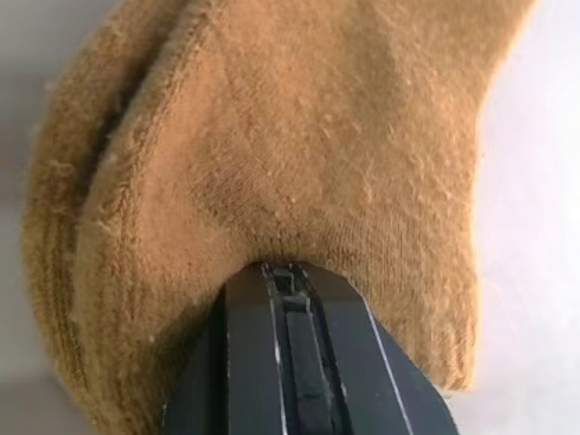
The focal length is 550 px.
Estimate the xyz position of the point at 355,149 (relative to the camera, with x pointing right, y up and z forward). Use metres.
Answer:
(0.012, 0.013, 0.103)

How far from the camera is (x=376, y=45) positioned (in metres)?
0.11

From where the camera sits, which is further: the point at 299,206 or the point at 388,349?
the point at 299,206

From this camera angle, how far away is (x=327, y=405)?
0.06 m

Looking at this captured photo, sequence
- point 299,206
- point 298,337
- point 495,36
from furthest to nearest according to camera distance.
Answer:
point 495,36, point 299,206, point 298,337

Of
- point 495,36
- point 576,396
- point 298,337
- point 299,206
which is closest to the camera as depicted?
point 298,337

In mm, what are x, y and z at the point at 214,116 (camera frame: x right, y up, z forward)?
(-12, 16, 85)

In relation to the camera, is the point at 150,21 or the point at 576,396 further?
the point at 576,396

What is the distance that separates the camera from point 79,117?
0.07 m

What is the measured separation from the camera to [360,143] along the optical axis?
0.10 meters

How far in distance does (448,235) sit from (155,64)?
0.07 meters

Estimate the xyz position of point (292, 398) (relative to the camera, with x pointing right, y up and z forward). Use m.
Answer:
(0.000, -0.020, 0.062)

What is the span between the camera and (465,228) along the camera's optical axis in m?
0.12

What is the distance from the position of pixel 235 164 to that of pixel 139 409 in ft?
0.13

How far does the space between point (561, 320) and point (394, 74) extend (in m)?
0.13

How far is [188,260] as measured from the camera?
79 mm

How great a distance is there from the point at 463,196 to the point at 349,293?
0.06 metres

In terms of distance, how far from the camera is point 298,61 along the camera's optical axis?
9.9 cm

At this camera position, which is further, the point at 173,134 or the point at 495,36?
the point at 495,36

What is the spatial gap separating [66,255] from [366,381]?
42 mm

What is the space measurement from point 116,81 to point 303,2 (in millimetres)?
42

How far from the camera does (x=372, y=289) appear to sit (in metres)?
0.10

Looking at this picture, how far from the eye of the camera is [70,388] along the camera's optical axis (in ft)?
0.25
